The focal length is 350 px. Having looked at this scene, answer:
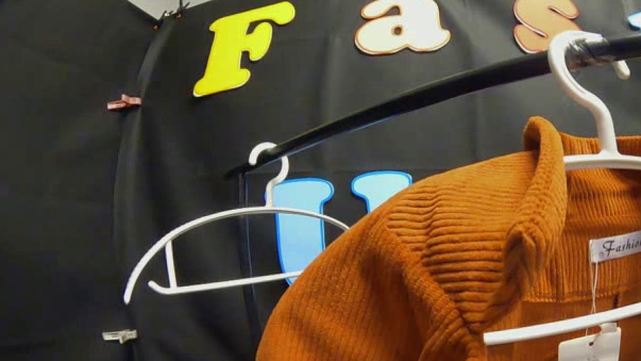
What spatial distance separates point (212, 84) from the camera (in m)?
0.919

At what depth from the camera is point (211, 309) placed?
0.802 metres

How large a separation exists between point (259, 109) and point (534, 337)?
829mm

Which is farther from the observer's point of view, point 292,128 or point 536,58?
point 292,128

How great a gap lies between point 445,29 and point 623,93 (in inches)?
19.70

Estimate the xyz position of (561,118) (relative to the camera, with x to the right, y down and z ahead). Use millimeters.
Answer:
(532, -180, 620)

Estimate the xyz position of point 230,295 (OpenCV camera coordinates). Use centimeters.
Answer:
(-24.3, 30.8, 79.0)

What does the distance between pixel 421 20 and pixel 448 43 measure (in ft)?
0.360

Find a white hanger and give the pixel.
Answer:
(608, 146)

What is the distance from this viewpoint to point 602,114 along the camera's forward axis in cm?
13.5

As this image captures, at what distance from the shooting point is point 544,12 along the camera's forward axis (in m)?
0.677

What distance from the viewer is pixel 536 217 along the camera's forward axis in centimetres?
8.7

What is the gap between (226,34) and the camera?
37.47 inches

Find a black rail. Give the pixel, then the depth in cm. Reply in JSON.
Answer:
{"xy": [431, 96], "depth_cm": 24.4}

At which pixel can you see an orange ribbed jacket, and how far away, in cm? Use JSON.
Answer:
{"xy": [402, 273], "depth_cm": 11.6}

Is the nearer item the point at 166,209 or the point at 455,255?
the point at 455,255

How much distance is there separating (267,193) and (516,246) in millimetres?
393

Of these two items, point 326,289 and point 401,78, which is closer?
point 326,289

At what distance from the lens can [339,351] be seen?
129 mm

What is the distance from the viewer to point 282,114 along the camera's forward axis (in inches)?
33.01
